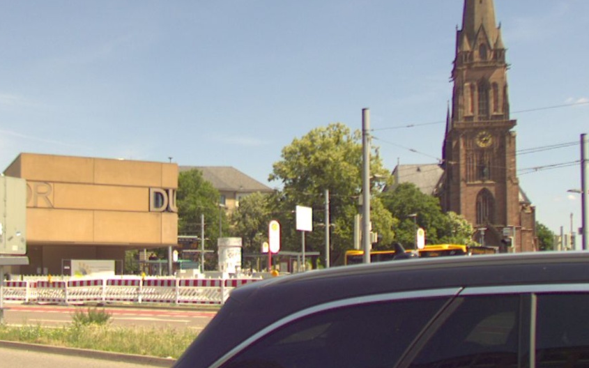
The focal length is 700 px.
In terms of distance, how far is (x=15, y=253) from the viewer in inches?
557

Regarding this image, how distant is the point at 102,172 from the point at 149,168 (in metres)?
2.84

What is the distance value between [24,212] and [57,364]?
583 centimetres

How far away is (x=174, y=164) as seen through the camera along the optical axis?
1590 inches

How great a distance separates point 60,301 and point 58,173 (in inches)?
398

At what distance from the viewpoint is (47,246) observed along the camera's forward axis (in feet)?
121

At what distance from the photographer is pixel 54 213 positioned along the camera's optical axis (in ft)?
119

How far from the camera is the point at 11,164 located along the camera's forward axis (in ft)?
126

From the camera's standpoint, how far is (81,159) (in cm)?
3746

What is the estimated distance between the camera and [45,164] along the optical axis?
36415 mm

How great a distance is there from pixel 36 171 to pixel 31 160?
63 centimetres

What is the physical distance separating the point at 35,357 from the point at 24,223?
192 inches

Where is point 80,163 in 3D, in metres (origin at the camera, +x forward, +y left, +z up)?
(37.45, 12.09, 1.19)

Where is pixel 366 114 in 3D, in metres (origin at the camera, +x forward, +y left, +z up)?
(26.27, -2.33, 2.40)

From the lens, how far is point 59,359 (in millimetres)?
10018

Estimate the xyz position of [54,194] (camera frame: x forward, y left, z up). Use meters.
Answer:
(36.49, 13.26, -0.43)

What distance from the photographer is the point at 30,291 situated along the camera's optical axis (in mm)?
29969
